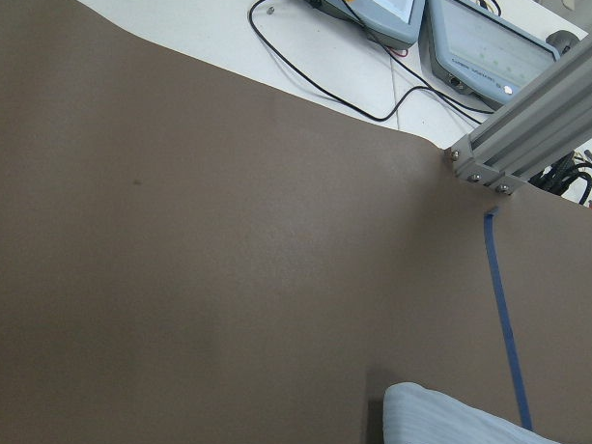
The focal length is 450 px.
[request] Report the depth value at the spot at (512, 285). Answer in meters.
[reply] about 0.365 m
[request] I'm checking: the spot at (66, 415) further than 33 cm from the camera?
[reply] no
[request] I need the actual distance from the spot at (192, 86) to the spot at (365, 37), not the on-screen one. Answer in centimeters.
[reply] about 40.9 cm
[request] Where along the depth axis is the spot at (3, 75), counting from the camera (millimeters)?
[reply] about 257 mm
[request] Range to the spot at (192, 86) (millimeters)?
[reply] about 316 mm
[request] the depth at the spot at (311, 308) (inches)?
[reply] about 10.8 in
